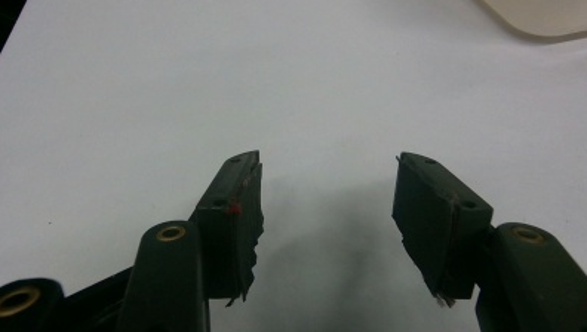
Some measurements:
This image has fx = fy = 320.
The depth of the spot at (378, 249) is 12.1 centimetres.
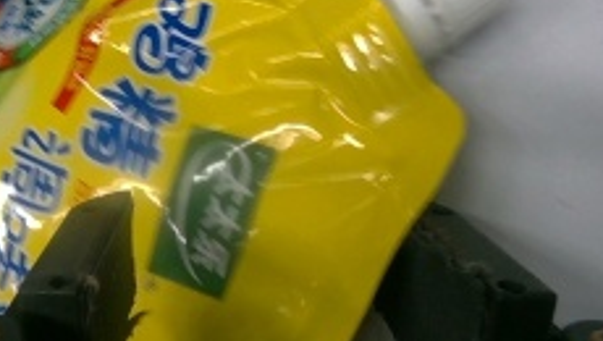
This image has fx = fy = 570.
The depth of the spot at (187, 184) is 10.4 centimetres.
